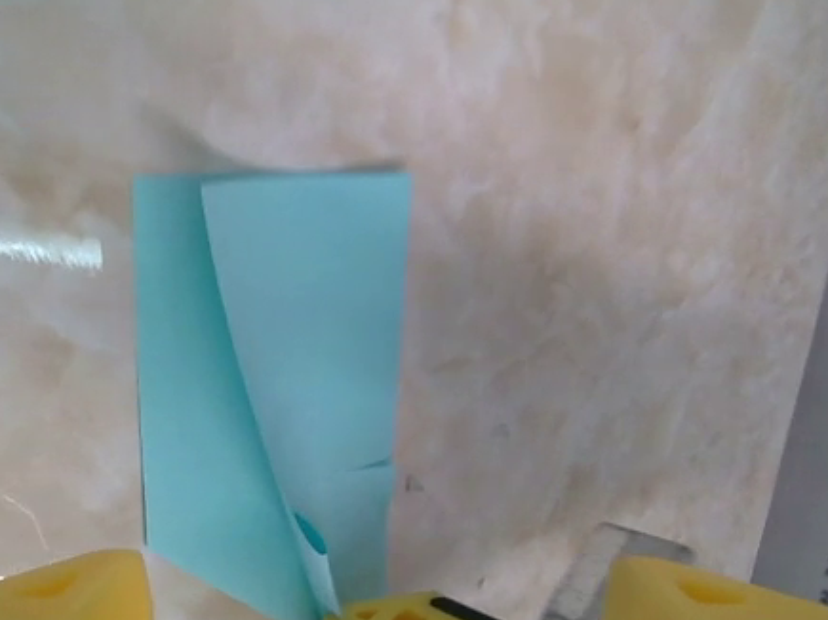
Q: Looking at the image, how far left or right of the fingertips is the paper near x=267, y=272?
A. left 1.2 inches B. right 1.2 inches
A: A
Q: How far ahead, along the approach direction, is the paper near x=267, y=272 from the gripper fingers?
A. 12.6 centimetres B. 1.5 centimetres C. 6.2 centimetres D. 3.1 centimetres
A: A
